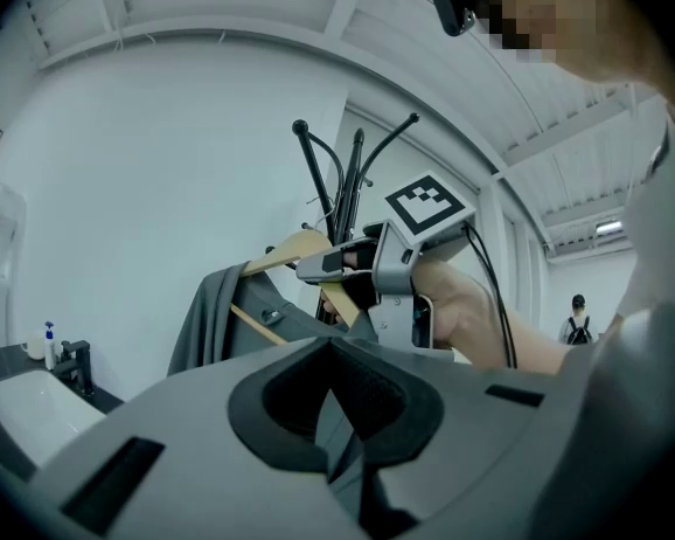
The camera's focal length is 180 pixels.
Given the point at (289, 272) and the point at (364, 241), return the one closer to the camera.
The point at (364, 241)
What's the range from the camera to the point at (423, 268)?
5.9 inches
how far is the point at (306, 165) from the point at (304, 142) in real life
20.3 inches
